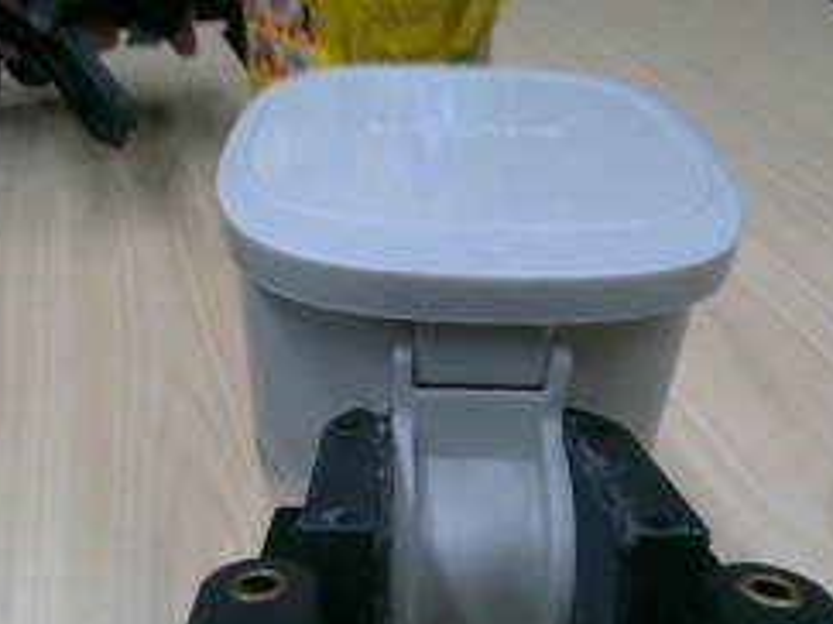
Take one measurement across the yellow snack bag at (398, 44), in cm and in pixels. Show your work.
True size ≈ 9.2 cm
Edges: (248, 44), (488, 44)
Size in pixels = 488 − 248 = 240 px
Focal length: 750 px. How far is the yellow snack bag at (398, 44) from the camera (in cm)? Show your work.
Depth = focal length × true size ÷ size in pixels = 750 × 9.2 ÷ 240 = 28.7 cm
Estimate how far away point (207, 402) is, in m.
0.243
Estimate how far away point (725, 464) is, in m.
0.227
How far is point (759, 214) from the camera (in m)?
0.335
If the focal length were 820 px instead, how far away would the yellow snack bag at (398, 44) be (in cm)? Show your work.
Depth = focal length × true size ÷ size in pixels = 820 × 9.2 ÷ 240 = 31.4 cm
